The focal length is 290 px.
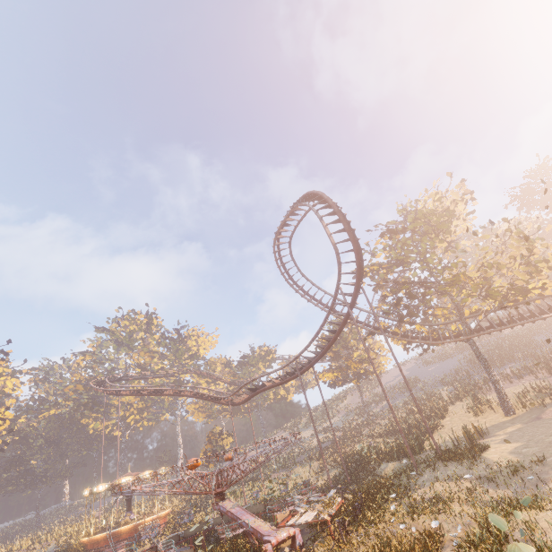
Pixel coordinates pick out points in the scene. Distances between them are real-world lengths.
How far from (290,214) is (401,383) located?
1827 inches

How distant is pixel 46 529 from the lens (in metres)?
48.7

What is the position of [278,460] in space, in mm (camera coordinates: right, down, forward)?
(277, 24450, 37665)

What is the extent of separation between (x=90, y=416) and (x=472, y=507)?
73.6m

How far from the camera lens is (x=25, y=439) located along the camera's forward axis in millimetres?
57062

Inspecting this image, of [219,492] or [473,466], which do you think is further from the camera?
[219,492]

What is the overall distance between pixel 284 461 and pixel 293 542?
31.4 m

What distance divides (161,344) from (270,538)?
6299 cm

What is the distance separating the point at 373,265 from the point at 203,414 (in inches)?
2188

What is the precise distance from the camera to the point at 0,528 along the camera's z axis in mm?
58957

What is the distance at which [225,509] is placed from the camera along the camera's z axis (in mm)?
13998

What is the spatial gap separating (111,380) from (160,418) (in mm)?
24696

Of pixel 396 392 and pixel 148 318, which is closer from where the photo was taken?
pixel 396 392

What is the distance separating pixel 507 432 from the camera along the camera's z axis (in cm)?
1902

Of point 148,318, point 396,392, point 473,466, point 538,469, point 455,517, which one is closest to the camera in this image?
point 455,517

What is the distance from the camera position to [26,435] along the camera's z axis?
56.3 metres

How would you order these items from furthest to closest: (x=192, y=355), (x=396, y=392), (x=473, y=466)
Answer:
(x=192, y=355), (x=396, y=392), (x=473, y=466)

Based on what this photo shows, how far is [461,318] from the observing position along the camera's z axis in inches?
1023

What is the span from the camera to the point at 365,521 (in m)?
11.3

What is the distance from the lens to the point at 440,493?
1154 centimetres

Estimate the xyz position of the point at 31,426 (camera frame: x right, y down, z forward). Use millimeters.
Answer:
(-51151, 31687, 59895)

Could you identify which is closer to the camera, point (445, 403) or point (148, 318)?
point (445, 403)

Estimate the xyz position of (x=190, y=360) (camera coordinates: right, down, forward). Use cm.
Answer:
(-2124, 2108, 7090)
